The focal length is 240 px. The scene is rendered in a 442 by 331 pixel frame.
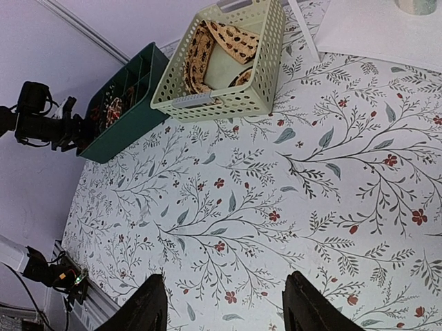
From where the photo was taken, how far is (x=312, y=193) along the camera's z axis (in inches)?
10.81

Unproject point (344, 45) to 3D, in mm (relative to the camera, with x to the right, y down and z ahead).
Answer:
(178, -173, 281)

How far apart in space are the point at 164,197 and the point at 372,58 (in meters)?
0.421

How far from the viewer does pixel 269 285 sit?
0.845 feet

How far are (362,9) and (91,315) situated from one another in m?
0.819

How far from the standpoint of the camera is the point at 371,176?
0.783 feet

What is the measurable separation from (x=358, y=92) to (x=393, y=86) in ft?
0.178

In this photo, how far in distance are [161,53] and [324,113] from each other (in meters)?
0.420

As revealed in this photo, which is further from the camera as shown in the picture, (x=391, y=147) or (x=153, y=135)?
(x=153, y=135)

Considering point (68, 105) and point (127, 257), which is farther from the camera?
point (68, 105)

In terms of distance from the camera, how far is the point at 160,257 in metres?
0.369

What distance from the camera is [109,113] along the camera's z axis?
544mm

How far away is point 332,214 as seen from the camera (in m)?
0.251

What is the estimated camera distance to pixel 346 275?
0.702ft

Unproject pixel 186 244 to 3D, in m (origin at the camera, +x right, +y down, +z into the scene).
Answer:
(-0.056, 0.124, 0.349)

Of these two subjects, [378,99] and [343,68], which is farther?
[343,68]

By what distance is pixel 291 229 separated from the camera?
0.272 metres

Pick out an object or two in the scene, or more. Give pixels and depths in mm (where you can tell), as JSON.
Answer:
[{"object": "table", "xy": [276, 207], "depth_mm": 294}, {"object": "basket", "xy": [207, 103]}, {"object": "green bin", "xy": [124, 131], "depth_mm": 503}]
